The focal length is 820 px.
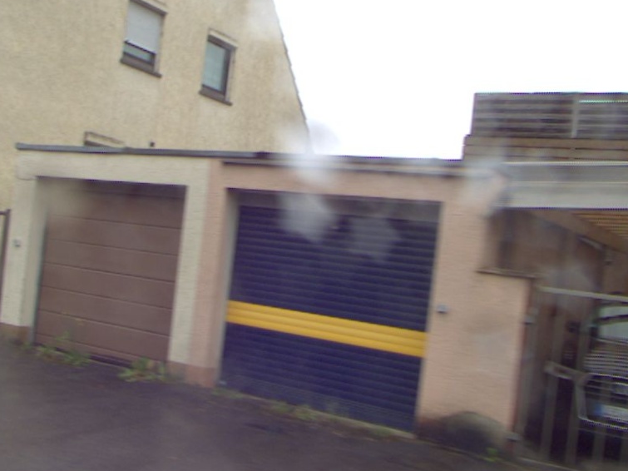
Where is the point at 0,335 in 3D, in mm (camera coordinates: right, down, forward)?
(-4158, 1278, 10474)

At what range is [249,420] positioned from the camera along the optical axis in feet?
25.8

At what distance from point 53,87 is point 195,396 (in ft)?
21.2

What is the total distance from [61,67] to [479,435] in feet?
29.1

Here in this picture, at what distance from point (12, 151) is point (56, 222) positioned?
7.69 ft

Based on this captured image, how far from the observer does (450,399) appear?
25.1 ft

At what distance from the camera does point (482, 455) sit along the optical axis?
742cm

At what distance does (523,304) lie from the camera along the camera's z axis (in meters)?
7.45

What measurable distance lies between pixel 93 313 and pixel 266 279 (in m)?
2.56

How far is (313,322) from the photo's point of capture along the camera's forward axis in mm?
8718

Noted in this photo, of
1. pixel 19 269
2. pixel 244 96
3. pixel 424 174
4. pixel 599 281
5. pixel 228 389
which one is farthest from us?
pixel 244 96

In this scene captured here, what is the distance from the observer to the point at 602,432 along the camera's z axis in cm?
715

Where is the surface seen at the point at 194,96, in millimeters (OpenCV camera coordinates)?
(-2342, -2600, 15900)

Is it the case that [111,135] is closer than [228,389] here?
No

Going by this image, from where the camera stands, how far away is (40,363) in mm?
9544

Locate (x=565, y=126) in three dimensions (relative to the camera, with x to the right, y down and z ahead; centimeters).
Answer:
(426, -179, 1469)

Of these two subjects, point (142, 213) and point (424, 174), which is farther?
point (142, 213)

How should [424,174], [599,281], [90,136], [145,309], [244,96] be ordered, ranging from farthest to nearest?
1. [244,96]
2. [90,136]
3. [599,281]
4. [145,309]
5. [424,174]

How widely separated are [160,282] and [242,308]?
1.18 meters

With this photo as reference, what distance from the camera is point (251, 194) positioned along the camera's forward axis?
361 inches

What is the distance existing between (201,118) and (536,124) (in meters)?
6.22

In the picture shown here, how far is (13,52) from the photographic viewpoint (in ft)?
39.8

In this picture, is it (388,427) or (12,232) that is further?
(12,232)
